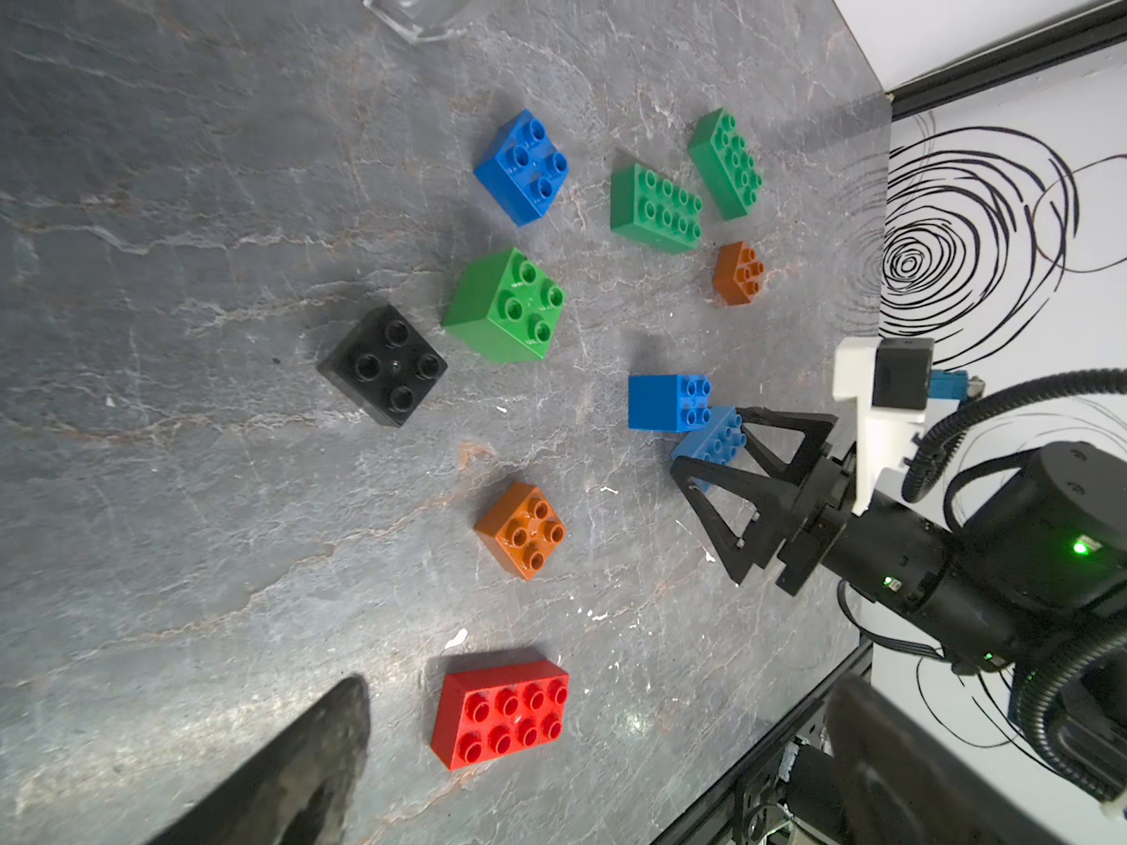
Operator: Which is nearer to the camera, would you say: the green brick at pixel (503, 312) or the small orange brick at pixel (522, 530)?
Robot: the green brick
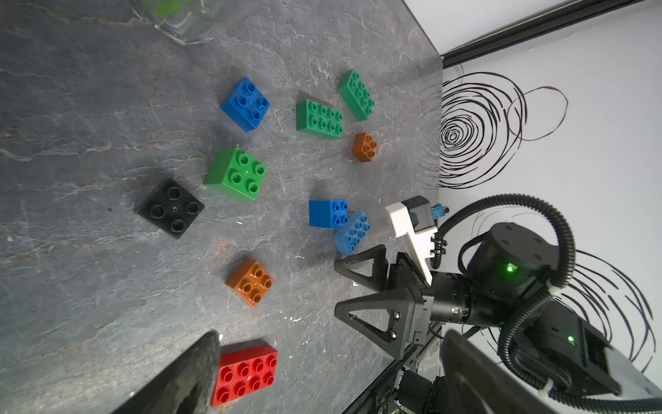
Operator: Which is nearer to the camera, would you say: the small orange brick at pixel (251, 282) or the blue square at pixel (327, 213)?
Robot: the small orange brick
